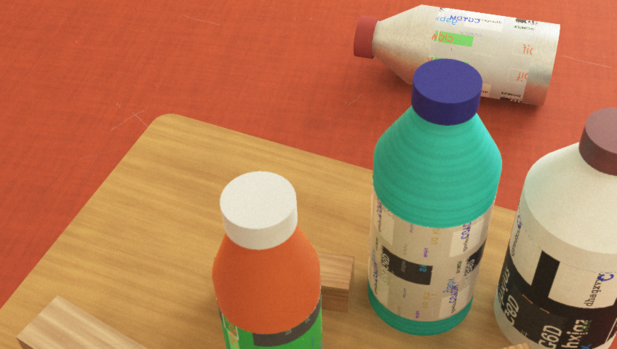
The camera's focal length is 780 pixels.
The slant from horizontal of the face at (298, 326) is 89°.
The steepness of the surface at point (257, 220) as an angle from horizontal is 0°.
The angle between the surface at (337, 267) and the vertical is 90°.
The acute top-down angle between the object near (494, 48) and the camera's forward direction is 72°.
